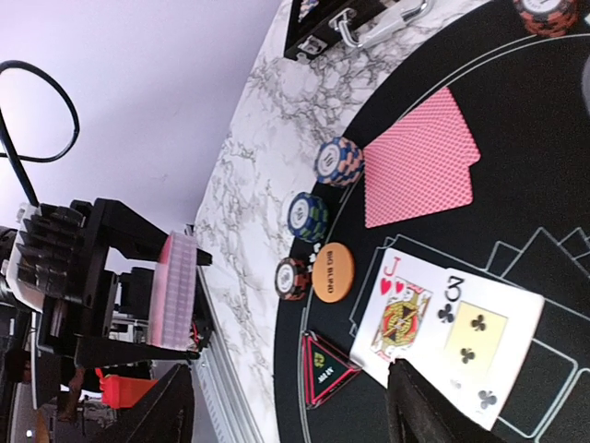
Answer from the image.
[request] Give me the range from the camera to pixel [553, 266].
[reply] 11.6 centimetres
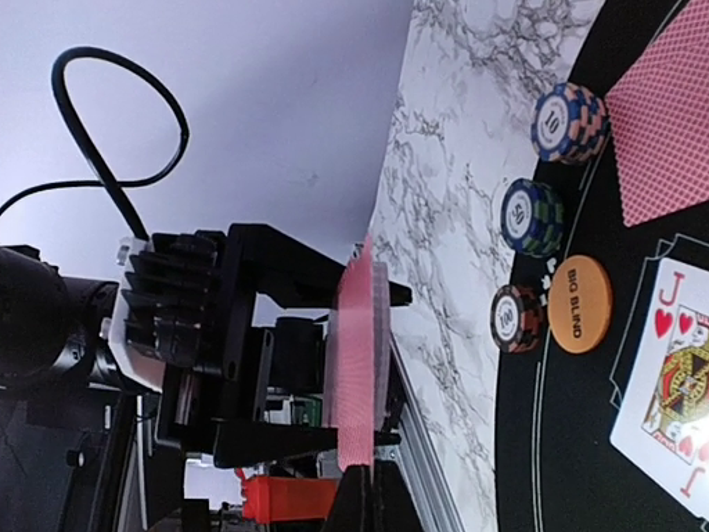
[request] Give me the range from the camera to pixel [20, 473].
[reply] 355.6 centimetres
